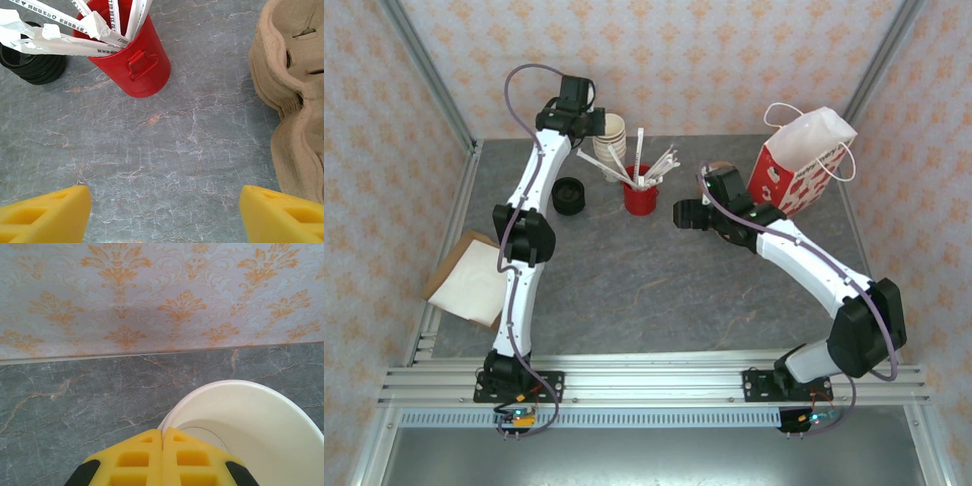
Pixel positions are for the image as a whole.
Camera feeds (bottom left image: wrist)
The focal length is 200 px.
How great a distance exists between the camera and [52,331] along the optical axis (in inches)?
10.01

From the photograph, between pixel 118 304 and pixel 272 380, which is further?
pixel 272 380

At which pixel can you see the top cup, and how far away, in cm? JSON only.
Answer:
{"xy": [243, 420], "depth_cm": 12.5}

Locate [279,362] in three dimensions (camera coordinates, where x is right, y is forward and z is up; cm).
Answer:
(20.4, 33.5, 0.4)

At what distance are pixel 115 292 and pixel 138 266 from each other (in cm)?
4.0

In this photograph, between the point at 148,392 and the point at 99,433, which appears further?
the point at 148,392

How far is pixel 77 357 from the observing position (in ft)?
0.998

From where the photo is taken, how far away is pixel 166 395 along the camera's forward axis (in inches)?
11.61

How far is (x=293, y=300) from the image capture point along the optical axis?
0.810 ft

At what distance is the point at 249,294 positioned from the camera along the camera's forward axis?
228mm

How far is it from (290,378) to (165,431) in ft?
1.052

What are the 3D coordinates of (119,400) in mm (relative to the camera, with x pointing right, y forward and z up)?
(-58, 285, -50)

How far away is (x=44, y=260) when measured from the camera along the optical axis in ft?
0.535

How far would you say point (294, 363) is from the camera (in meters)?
0.338

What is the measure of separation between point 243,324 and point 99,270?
0.677 ft

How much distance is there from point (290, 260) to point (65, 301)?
0.750 feet

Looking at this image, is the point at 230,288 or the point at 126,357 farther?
the point at 126,357

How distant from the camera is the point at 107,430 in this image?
268mm
